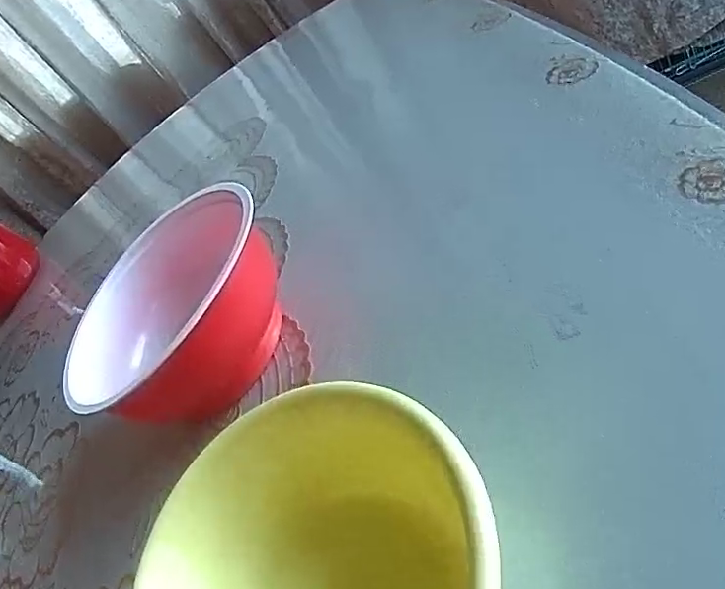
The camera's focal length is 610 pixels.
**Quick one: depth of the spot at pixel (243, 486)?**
173 mm.

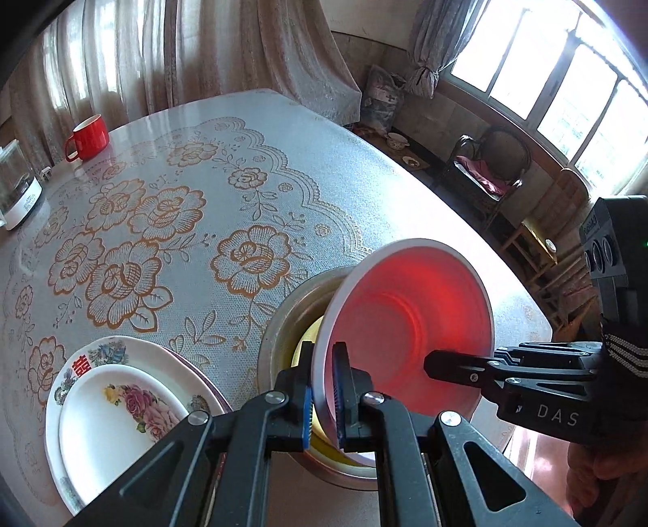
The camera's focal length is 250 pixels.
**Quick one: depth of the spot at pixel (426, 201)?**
376 mm.

